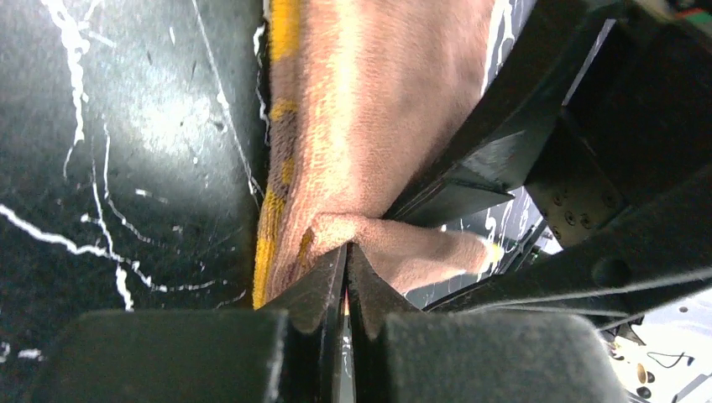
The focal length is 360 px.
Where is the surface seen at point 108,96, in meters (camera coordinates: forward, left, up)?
(0.080, 0.054, 0.024)

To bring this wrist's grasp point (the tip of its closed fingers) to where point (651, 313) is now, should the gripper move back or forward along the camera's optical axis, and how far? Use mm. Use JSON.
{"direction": "forward", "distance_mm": 219}

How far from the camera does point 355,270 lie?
11.0 centimetres

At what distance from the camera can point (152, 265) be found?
101 millimetres

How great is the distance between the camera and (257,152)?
115mm

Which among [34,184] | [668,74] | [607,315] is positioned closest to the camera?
[34,184]

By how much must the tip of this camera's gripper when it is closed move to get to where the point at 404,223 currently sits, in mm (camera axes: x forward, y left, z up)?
(19, -27, 10)

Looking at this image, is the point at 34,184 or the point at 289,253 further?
the point at 289,253

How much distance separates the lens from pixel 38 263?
0.264 feet

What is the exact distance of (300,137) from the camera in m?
0.11

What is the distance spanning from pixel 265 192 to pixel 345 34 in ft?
0.19

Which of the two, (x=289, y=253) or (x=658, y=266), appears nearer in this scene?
(x=658, y=266)

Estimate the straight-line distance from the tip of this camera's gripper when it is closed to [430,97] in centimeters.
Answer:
7.6

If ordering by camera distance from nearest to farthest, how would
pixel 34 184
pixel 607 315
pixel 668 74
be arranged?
pixel 34 184 < pixel 668 74 < pixel 607 315

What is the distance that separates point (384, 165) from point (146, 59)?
0.09 meters

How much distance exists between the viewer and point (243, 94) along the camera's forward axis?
4.11 inches

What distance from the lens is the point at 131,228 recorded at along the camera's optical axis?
0.09 m

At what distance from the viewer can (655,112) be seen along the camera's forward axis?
0.10 metres

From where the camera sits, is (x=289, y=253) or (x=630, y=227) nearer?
(x=630, y=227)

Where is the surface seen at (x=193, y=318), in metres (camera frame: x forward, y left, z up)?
(0.034, 0.015, -0.011)

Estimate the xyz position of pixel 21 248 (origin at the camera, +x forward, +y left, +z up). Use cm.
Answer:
(7.7, 7.1, -0.9)

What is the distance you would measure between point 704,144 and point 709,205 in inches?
0.88

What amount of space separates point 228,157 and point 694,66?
0.12m

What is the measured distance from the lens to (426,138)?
0.540ft

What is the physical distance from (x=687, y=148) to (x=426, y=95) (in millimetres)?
89

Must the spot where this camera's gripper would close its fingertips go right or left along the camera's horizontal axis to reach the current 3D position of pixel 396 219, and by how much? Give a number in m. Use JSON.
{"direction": "right", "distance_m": 0.023}

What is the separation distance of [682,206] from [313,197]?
0.322 ft
